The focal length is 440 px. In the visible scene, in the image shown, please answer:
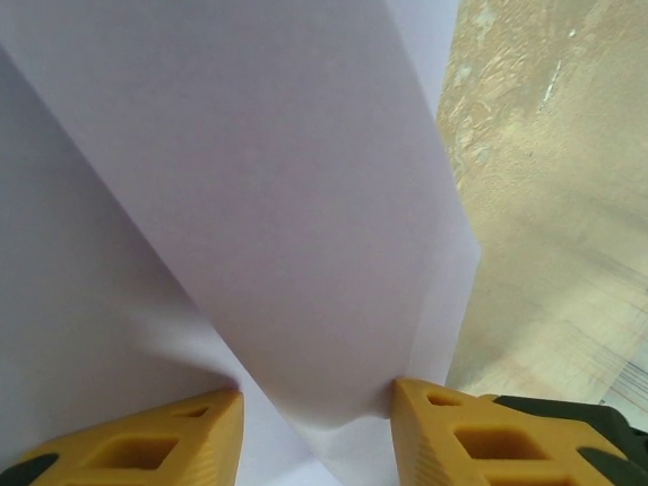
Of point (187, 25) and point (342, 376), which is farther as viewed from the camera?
point (342, 376)

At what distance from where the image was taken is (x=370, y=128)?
0.072m

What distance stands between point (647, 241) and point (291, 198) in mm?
285

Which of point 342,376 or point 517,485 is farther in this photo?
point 342,376

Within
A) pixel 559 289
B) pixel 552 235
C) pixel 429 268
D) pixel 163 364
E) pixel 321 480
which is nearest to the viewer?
pixel 163 364

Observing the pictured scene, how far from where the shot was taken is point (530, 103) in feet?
0.353

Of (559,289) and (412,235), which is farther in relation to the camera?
(559,289)

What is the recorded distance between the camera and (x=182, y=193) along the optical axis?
60 millimetres

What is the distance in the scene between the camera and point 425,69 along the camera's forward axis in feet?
0.255

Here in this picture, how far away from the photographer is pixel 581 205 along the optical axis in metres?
0.168

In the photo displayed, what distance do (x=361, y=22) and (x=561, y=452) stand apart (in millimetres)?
67

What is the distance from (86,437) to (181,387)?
1.7cm

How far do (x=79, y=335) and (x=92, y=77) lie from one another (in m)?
0.036

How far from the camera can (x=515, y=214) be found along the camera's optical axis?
0.134 m

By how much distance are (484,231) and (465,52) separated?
0.057m

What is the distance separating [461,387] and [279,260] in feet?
0.468

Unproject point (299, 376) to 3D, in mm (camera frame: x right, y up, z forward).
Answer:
(-5, -27, 90)

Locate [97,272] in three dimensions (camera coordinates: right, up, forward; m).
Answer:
(-0.031, -0.004, 0.059)

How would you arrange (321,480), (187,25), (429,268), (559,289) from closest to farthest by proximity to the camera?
(187,25) < (429,268) < (321,480) < (559,289)

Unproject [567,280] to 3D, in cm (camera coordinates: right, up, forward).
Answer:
(11.1, -1.7, 20.5)

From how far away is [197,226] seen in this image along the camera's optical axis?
6.4 cm

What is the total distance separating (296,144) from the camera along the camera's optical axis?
0.216ft

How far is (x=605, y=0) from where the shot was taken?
10.5cm
